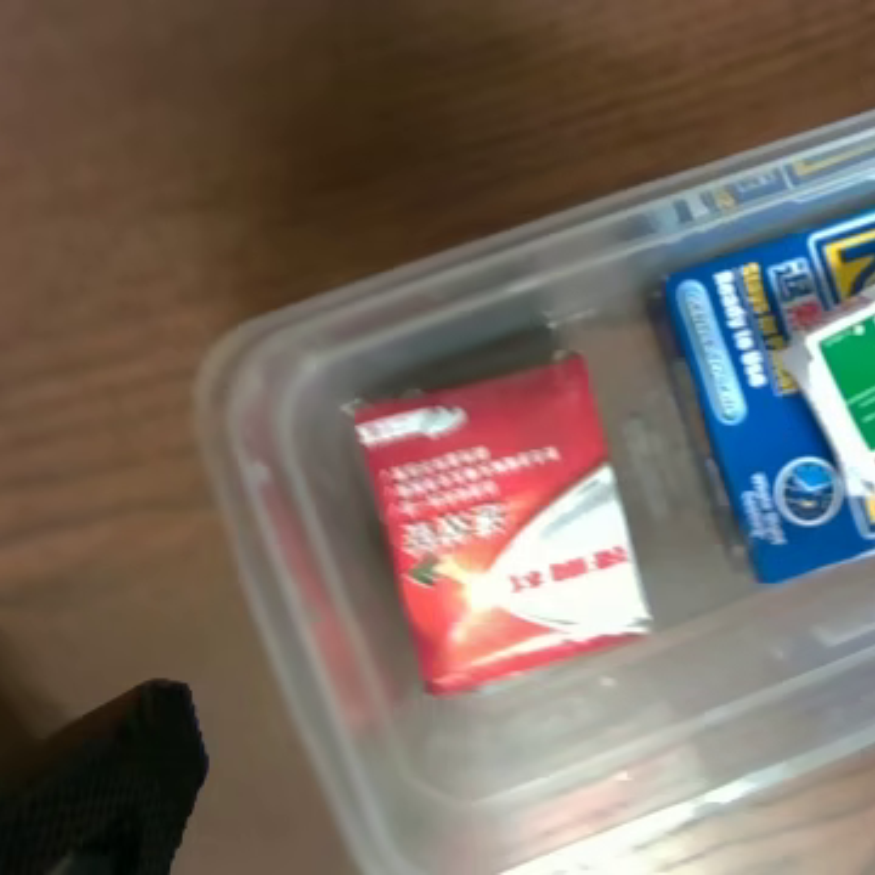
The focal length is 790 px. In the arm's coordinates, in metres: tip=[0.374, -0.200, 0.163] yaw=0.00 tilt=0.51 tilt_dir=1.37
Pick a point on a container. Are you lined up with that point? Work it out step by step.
Container: pixel (535, 774)
Going straight down, the gripper lands at: (499, 576)
Offset right in the image ≈ 0.015 m
Offset up in the image ≈ -0.072 m
Image right, in the arm's axes = (cos(yaw), sin(yaw)) = (cos(0.00), sin(0.00)) = (1.000, 0.000)
Image up, in the arm's axes = (-sin(yaw), cos(yaw)) = (0.000, 1.000)
Move = offset right × image right + offset up × image up = 0.015 × (1.000, 0.000) + (-0.072) × (0.000, 1.000) = (0.015, -0.072) m
Goal = tip + move = (0.374, -0.200) + (0.015, -0.072) = (0.389, -0.272) m
Length of the move = √(0.015² + (-0.072)²) = 0.074 m
Lined up (within 0.02 m)? 0.074 ≥ 0.02, so no
